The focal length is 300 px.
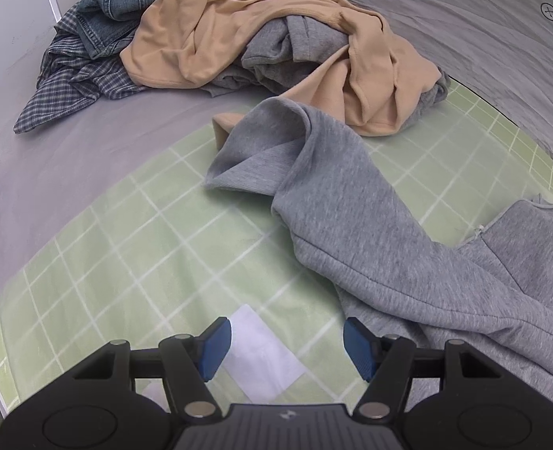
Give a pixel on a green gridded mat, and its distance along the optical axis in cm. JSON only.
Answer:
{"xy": [137, 243], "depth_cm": 21.3}

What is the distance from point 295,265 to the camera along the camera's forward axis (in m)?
0.20

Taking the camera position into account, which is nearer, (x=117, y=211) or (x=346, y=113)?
(x=117, y=211)

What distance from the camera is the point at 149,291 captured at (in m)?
0.19

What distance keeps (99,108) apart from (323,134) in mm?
309

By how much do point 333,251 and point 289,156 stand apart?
0.07 meters

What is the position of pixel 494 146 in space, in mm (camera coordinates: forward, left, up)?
(289, -268, 106)

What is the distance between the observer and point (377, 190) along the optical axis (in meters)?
0.18

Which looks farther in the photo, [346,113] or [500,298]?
[346,113]

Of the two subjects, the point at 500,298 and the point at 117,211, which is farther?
the point at 117,211

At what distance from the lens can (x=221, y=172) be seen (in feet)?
0.74

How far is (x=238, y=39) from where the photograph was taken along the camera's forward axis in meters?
0.26

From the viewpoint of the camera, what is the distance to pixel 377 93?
24.8 centimetres

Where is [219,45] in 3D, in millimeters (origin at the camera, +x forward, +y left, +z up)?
(282, 64, 200)

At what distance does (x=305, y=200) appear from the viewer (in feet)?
0.60

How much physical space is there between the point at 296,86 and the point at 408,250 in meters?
0.14

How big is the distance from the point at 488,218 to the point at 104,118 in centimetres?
43.4

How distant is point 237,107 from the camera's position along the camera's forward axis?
299 mm
